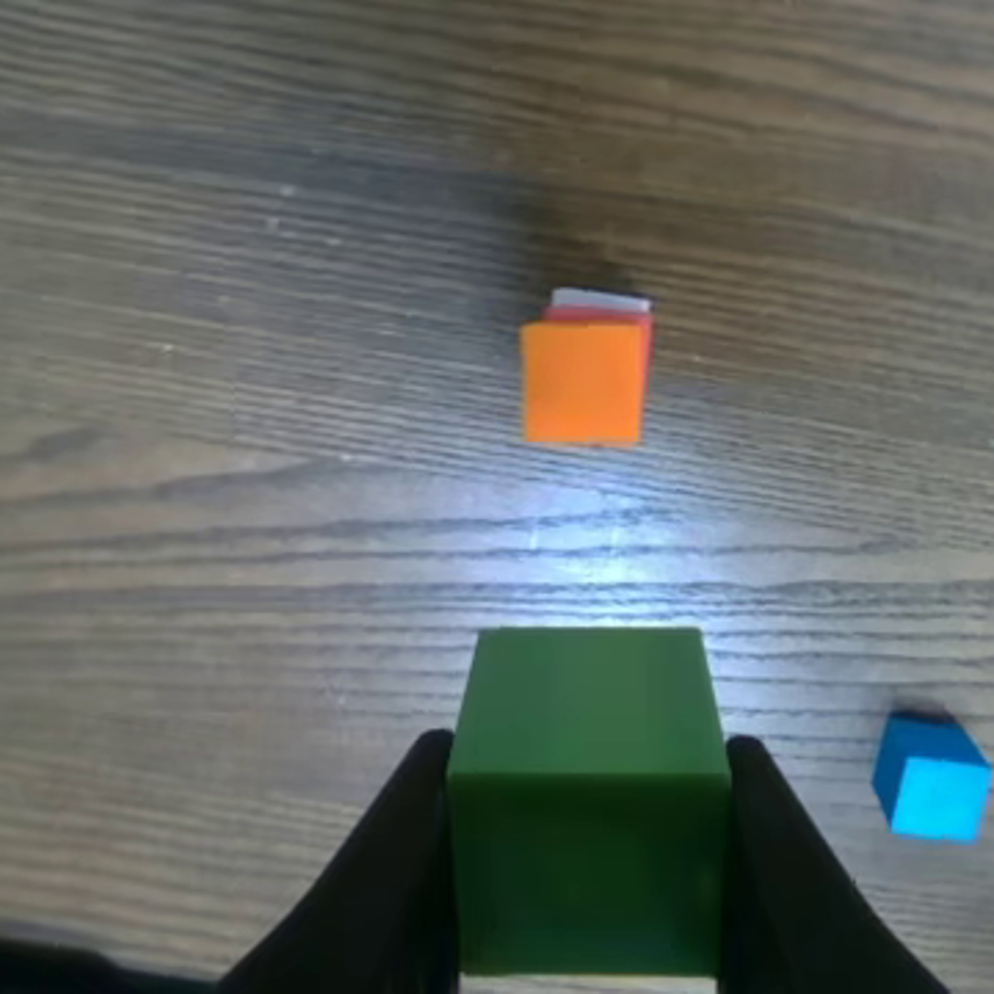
With image rows numbered from the top starting at zero, is the row number of the green cube at pixel (589,768) larger than that of the orange cube at pixel (586,385)?
yes

Suppose someone pokes the small blue cube at pixel (931,780) so it slides right in the picture; does it go toward the centre or away from the centre of the frame?
away from the centre

If the orange cube at pixel (586,385) tows the small blue cube at pixel (931,780) behind it, which way is the pair heading in the image, right or left?
left

If the gripper always grabs whichever remaining object is closest to the camera, would it grab the orange cube at pixel (586,385) earlier than the green cube at pixel (589,768)?
no

Would an on-camera flash light the orange cube at pixel (586,385) less strongly than the green cube at pixel (589,768)?
yes

Scanning the photo from top to bottom, do you reach the green cube at pixel (589,768) after the orange cube at pixel (586,385)?
yes

